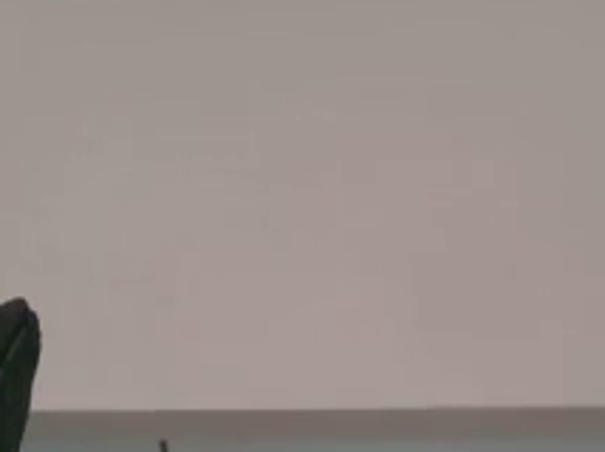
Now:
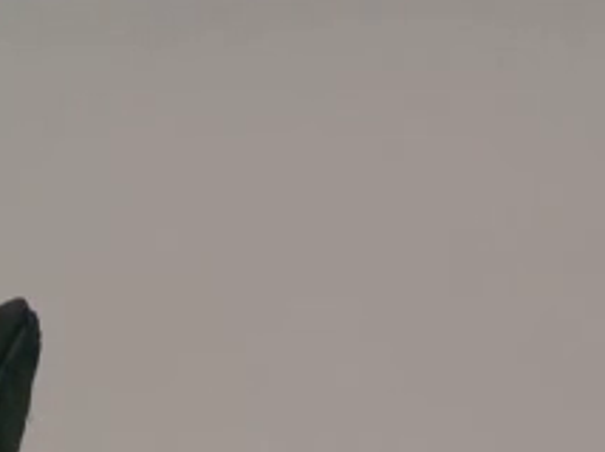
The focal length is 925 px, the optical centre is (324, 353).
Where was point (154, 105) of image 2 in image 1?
[166, 73]
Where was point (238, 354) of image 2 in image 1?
[248, 283]
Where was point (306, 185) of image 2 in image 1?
[308, 140]
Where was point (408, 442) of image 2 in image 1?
[401, 353]
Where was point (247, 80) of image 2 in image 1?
[252, 50]
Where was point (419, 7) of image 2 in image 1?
out of view
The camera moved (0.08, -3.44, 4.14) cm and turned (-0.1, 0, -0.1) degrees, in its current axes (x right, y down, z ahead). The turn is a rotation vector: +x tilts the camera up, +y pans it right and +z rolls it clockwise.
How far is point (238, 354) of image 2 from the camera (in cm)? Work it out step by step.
In image 1: (248, 283)
Lens distortion: small
With the camera's turn undone = (248, 283) rotated by (0.1, 0, 0.1) degrees = (248, 281)
Disparity in y = 281 - 354 = -73 px
Pixels from centre = 281 - 353 = -72 px
Depth = (focal length * move down - pixels from centre * move ahead) / disparity = (925 * (-3.44) - (-72) * 4.14) / (-73) = (-3182 - (-298.08)) / (-73) = -2883.92 / (-73) = 39.5 cm
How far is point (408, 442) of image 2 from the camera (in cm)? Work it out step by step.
In image 1: (401, 353)
Lens distortion: small
With the camera's turn undone = (401, 353) rotated by (0.1, 0, 0.1) degrees = (401, 352)
Disparity in y = 352 - 442 = -90 px
Pixels from centre = 352 - 353 = -1 px
Depth = (focal length * move down - pixels from centre * move ahead) / disparity = (925 * (-3.44) - (-1) * 4.14) / (-90) = (-3182 - (-4.14)) / (-90) = -3177.86 / (-90) = 35.3 cm
